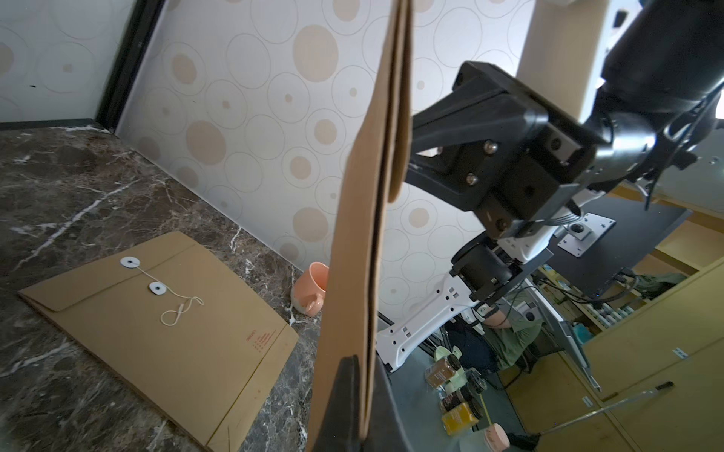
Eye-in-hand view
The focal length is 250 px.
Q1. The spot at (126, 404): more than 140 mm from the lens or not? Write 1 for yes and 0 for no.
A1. 1

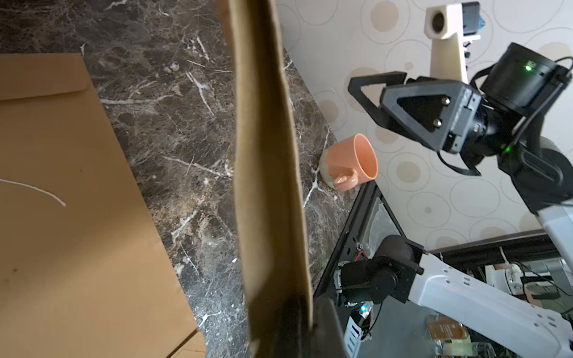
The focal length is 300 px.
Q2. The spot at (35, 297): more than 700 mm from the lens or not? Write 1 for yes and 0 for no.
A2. 0

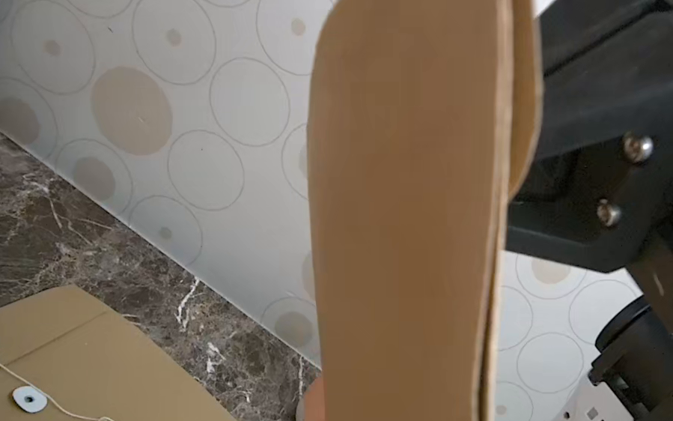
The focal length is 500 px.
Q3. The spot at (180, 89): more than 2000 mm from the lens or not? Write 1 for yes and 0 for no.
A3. 0

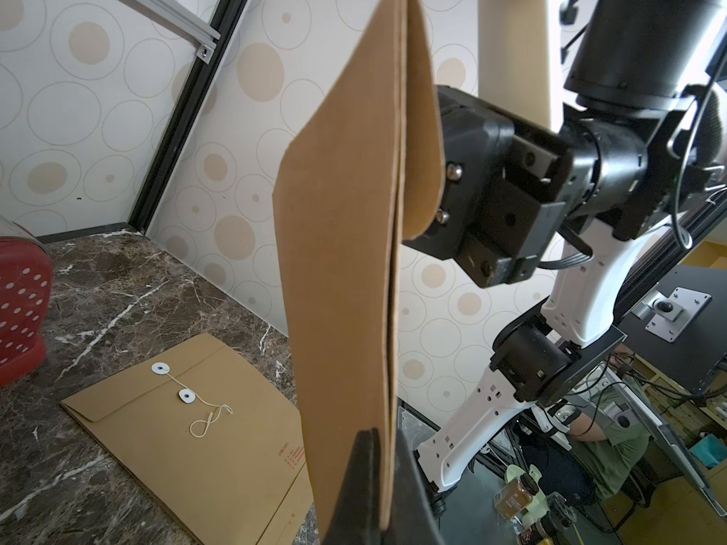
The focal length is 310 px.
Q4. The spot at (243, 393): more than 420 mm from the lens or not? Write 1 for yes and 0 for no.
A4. 1

